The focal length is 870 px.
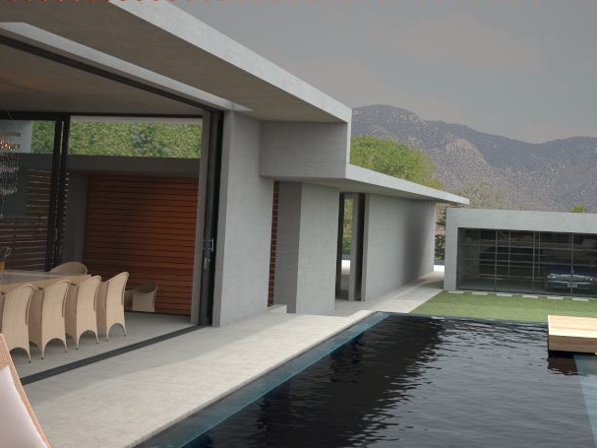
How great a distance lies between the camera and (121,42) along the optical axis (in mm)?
8080

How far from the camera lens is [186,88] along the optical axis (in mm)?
11578

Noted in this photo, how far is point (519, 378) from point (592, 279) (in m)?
19.7

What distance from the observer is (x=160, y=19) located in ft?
23.9

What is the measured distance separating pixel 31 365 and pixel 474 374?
4888 mm

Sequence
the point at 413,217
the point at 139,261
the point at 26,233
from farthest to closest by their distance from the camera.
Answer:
the point at 413,217
the point at 139,261
the point at 26,233

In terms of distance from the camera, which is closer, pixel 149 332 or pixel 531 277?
pixel 149 332

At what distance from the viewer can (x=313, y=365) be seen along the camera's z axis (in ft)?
34.1

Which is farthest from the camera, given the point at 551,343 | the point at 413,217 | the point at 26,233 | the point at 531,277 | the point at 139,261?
the point at 413,217

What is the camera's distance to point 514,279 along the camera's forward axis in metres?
29.0

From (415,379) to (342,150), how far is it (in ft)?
17.9

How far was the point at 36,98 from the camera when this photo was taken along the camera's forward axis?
43.1 ft

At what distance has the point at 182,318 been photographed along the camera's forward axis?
1403 cm

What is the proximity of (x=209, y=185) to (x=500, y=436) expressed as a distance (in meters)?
7.01

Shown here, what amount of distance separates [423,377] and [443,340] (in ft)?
10.1

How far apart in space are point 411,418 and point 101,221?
12.2 metres

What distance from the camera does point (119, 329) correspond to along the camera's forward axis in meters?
12.6

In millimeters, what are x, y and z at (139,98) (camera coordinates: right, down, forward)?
(-2260, -1781, 12453)

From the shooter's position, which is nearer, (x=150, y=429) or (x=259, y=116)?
(x=150, y=429)

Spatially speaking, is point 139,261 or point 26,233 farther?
point 139,261

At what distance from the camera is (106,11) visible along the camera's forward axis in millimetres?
6753

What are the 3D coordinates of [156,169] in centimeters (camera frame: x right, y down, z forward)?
(-243, -94, 1519)

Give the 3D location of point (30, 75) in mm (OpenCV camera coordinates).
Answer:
(-3207, -1793, 10600)
